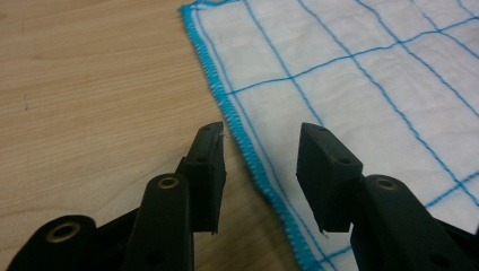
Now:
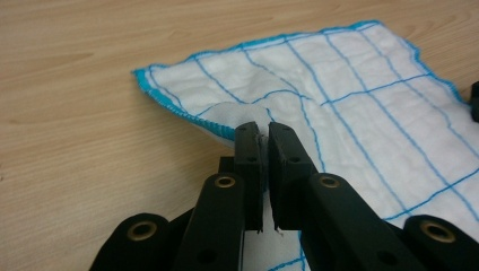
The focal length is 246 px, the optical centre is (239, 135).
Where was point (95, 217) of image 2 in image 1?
[117, 148]
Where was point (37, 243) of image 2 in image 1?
[59, 169]
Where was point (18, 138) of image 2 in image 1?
[44, 72]
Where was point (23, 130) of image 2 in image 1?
[48, 65]
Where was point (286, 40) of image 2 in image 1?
out of view
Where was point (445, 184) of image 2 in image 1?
out of view
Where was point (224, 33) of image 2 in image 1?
out of view
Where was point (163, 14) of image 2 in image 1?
out of view
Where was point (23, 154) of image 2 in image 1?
[47, 86]
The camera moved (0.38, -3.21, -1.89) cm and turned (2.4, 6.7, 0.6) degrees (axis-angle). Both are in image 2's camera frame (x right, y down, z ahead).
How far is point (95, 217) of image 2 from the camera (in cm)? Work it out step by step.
Match in image 1: (117, 148)
Lens distortion: small
With the camera's turn undone = (117, 148) rotated by (-2.4, -6.7, -0.6) degrees = (78, 161)
Disparity in y = 161 − 217 = -56 px
Pixels from centre = 161 − 135 = 26 px
Depth = (focal length × move down − pixels from centre × move ahead) / disparity = (246 × (-3.21) − 26 × (-1.89)) / (-56) = (-789.66 − (-49.14)) / (-56) = -740.52 / (-56) = 13.2 cm
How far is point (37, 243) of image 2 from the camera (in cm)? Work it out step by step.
Match in image 1: (59, 169)
Lens distortion: small
With the camera's turn undone = (59, 169) rotated by (-2.4, -6.7, -0.6) degrees = (9, 186)
Disparity in y = 186 − 243 = -57 px
Pixels from centre = 186 − 135 = 51 px
Depth = (focal length × move down − pixels from centre × move ahead) / disparity = (246 × (-3.21) − 51 × (-1.89)) / (-57) = (-789.66 − (-96.39)) / (-57) = -693.27 / (-57) = 12.2 cm
